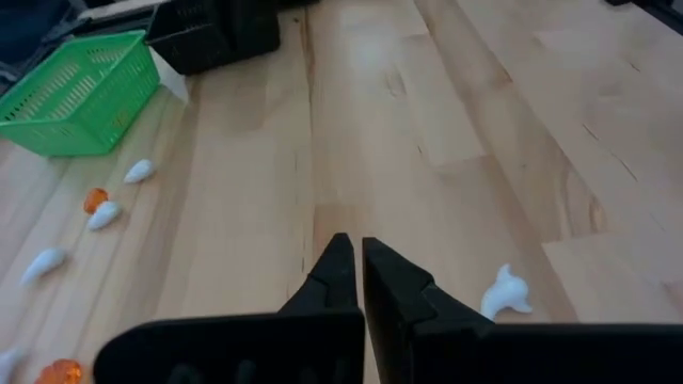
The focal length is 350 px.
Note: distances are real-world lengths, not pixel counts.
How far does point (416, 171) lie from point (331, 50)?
0.675 feet

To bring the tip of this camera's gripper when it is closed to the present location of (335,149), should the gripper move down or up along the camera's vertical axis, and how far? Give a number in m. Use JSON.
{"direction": "up", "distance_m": 0.057}

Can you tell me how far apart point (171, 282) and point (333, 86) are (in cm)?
22.9

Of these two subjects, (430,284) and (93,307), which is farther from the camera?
(93,307)

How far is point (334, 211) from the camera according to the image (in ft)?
0.83

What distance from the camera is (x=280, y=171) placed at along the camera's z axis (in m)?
0.29

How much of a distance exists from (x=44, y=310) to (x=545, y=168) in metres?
0.37

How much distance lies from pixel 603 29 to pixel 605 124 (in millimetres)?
135

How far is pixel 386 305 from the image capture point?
0.08 m

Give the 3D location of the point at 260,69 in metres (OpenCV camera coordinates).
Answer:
(-0.094, -0.143, 0.394)

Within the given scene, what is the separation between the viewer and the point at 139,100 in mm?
381

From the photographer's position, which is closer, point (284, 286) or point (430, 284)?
point (430, 284)

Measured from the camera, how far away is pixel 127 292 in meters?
0.24

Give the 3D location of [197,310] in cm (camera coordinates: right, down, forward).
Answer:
(-9.5, 7.6, 22.5)

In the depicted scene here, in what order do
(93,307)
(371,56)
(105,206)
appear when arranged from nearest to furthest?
(93,307), (105,206), (371,56)

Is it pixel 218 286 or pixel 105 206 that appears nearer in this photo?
pixel 218 286

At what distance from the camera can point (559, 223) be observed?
0.21 metres

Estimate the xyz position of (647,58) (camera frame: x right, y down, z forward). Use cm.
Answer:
(25.5, -11.5, 28.7)

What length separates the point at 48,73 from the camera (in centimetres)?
37.9

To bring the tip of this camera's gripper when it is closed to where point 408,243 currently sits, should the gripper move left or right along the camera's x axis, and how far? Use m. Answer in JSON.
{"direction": "right", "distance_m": 0.032}

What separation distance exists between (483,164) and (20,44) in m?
2.09

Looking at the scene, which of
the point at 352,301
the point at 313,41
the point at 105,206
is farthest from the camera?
the point at 313,41

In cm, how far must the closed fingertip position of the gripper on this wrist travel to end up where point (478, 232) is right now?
13.5

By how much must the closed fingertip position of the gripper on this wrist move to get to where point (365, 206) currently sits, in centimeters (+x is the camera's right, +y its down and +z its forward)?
(0.6, -1.1, 14.1)

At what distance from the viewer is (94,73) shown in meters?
0.42

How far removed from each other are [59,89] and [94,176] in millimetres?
141

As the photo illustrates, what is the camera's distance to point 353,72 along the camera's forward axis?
0.36 metres
